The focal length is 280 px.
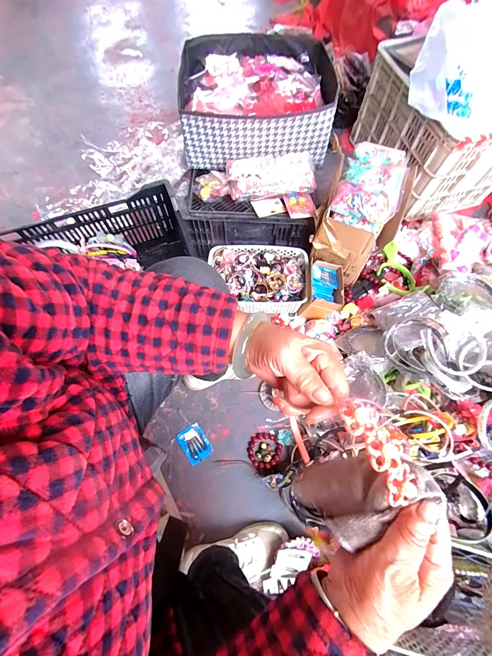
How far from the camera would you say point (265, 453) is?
72.4 centimetres

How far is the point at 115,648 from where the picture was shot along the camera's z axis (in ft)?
0.607

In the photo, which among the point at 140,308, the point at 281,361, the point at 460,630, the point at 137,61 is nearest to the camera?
the point at 281,361

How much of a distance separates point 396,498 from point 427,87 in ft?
3.230

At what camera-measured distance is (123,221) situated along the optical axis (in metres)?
0.853

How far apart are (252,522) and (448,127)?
3.733 ft

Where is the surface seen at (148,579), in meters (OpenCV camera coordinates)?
(-0.082, 0.212, 0.238)

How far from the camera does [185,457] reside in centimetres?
73.2

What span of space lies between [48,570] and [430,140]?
1172 millimetres

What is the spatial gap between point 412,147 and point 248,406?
95.1 centimetres

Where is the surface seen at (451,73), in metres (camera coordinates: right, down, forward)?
(0.495, -0.613, 0.681)

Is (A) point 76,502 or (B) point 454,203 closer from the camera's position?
(A) point 76,502

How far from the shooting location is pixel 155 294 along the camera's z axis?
295mm

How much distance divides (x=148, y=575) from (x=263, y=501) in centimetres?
50.5

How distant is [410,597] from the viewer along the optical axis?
185mm

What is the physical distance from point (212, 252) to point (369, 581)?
80.7 centimetres

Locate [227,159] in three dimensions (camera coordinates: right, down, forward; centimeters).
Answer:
(-5.3, -48.4, 81.1)

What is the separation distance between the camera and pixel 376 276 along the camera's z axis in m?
0.880

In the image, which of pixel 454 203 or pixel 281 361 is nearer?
pixel 281 361

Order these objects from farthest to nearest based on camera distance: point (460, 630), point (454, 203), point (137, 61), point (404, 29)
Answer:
point (137, 61) → point (404, 29) → point (454, 203) → point (460, 630)

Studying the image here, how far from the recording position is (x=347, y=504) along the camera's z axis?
9.25 inches

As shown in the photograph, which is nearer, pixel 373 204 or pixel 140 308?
pixel 140 308

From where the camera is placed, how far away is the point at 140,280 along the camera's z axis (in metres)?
0.302
